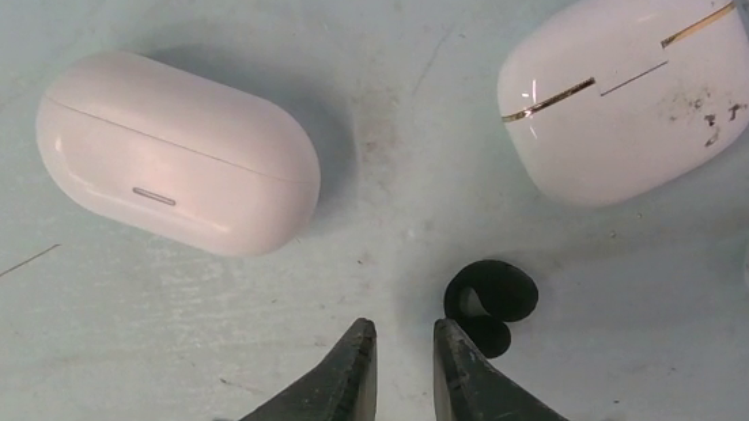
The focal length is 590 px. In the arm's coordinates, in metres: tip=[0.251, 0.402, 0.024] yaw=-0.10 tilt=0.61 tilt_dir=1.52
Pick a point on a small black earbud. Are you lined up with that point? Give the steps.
Small black earbud: pixel (506, 292)
Going straight down, the gripper lands at: (404, 308)
Gap right in the image ≈ 0.027 m
Gap up in the image ≈ 0.008 m
Image right, in the arm's axes = (cos(yaw), sin(yaw)) = (cos(-0.10), sin(-0.10)) = (0.995, -0.100)
Image up, in the arm's axes = (-sin(yaw), cos(yaw)) = (0.100, 0.995)
Move = gap right × image right + gap up × image up = 0.027 × (0.995, -0.100) + 0.008 × (0.100, 0.995) = (0.028, 0.005) m
New position = tip + move = (0.251, 0.402) + (0.028, 0.005) = (0.279, 0.407) m
Length of the move = √(0.028² + 0.005²) = 0.028 m
Lined up (within 0.02 m)? 0.028 ≥ 0.02, so no
